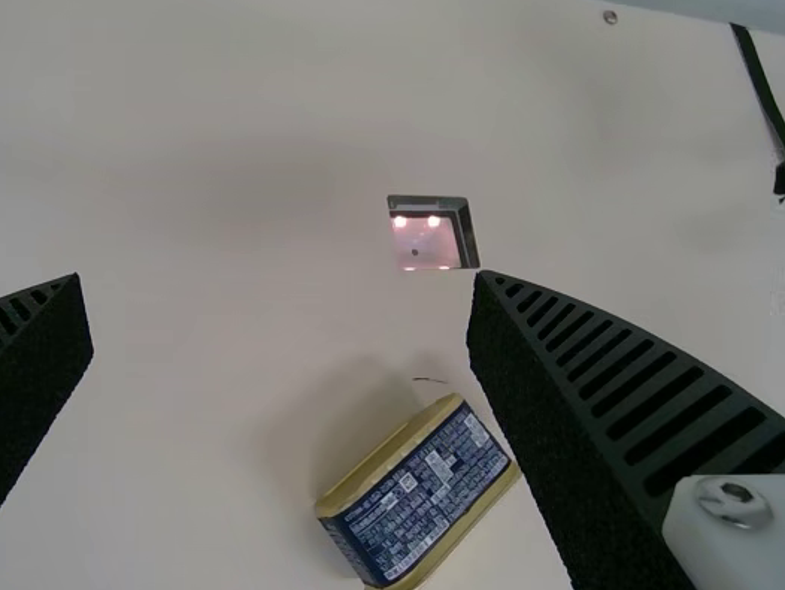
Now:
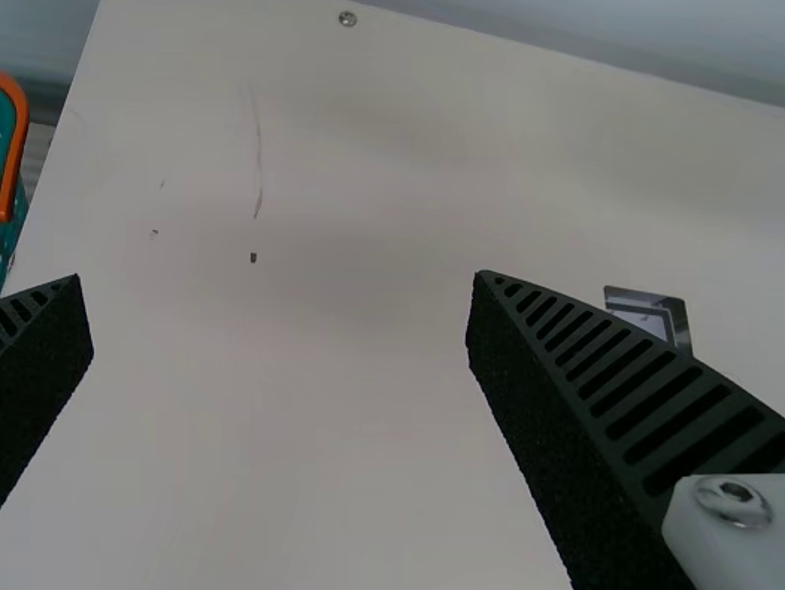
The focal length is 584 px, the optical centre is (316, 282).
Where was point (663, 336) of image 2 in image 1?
[451, 238]
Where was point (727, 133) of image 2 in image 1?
[505, 21]
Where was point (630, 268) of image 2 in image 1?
[415, 173]
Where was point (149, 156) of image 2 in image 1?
out of view
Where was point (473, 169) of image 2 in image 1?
[241, 87]
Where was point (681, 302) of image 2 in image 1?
[465, 202]
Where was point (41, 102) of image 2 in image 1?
out of view
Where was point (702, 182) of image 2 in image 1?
[482, 75]
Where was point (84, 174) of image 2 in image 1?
out of view
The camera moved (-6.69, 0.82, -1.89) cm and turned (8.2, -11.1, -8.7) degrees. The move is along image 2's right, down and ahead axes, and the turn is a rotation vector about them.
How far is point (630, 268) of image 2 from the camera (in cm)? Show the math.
In image 1: (415, 173)
Lens distortion: small
Corrected for the turn = (415, 173) rotated by (-8.2, 11.1, 8.7) degrees = (544, 280)
Disparity in x = 544 - 630 = -86 px
Pixels from centre = 544 - 316 = 228 px
Depth = (focal length * move right - pixels from centre * move ahead) / disparity = (584 * (-6.69) - 228 * (-1.89)) / (-86) = (-3906.96 - (-430.92)) / (-86) = -3476.04 / (-86) = 40.4 cm
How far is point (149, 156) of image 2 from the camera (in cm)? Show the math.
In image 1: out of view, so can't triangulate
Estimated depth ~ 34.9 cm
